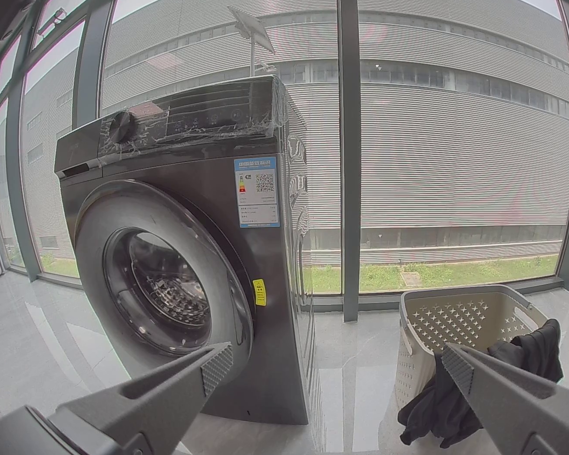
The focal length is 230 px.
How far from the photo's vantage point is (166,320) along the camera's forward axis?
1.851 feet

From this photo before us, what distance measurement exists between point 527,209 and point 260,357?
4.733ft

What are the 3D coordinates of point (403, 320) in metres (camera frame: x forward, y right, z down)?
(0.459, 0.276, 0.225)

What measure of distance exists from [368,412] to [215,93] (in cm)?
86.0

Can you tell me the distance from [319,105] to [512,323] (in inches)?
41.84

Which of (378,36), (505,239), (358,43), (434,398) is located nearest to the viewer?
(434,398)

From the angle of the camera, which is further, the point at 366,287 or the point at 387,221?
the point at 366,287

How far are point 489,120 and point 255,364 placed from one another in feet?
4.377

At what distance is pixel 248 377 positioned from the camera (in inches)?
18.67

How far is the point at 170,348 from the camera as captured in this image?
494 mm

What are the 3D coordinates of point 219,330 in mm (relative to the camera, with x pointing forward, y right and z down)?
(404, -128, 190)

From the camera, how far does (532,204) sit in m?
0.758

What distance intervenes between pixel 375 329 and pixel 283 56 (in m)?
1.275

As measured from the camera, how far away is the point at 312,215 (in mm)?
1002

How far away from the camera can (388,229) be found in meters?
0.975

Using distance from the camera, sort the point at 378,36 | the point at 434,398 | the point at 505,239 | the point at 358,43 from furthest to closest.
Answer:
the point at 505,239 > the point at 378,36 > the point at 358,43 > the point at 434,398

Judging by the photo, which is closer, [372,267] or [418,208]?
[418,208]

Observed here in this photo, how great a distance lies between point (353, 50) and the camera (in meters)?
0.673

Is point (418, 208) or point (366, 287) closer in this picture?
point (418, 208)

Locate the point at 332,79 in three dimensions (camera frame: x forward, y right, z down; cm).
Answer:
(84.3, 17.8, -63.3)

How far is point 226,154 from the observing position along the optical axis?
1.125 feet

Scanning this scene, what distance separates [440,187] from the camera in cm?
86.8

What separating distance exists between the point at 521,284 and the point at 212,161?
1618 millimetres
